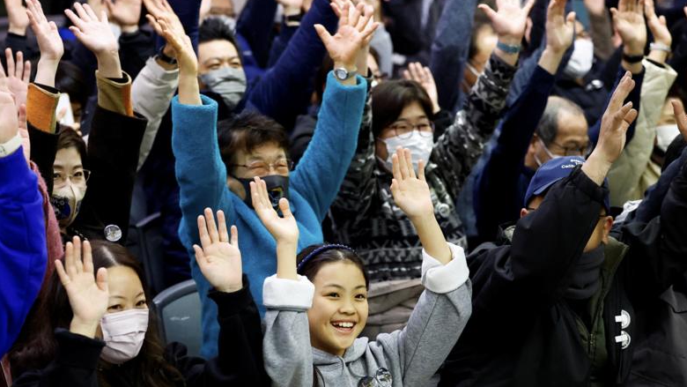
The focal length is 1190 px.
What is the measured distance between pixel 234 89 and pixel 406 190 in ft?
6.99

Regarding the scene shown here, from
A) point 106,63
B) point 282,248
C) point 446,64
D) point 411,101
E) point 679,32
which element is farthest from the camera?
point 679,32

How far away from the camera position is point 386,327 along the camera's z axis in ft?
14.3

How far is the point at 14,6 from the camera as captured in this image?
18.3 ft

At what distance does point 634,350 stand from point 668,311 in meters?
0.19

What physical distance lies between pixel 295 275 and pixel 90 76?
9.09 ft

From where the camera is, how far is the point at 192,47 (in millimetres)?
4312

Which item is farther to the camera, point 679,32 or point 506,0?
point 679,32

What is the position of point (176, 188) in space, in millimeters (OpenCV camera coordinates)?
(-739, -23, 5266)

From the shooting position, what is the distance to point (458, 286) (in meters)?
3.54

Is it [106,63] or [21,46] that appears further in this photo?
[21,46]

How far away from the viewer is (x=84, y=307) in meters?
2.94

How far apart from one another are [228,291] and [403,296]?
4.49 feet

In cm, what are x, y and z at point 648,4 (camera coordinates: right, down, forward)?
(144, -89, 568)

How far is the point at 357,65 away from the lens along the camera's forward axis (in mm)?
4782

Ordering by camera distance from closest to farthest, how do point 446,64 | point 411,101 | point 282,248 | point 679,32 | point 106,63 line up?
point 282,248
point 106,63
point 411,101
point 446,64
point 679,32

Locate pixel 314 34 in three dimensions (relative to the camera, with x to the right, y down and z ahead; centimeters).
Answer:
(-12, -69, 519)

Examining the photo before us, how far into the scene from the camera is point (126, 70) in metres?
5.90

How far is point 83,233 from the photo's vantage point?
4099 millimetres

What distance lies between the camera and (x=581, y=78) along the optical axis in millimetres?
7276

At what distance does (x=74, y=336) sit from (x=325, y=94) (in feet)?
5.85

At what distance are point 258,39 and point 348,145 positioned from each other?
117 inches

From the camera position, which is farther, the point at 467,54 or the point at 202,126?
the point at 467,54
